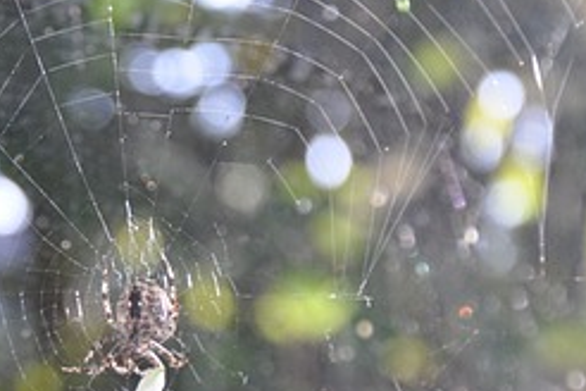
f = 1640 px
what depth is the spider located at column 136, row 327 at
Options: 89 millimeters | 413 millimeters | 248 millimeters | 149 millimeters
248 millimeters
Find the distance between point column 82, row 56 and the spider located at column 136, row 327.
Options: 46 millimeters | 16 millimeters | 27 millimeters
46 millimeters
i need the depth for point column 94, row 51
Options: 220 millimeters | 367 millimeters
220 millimeters
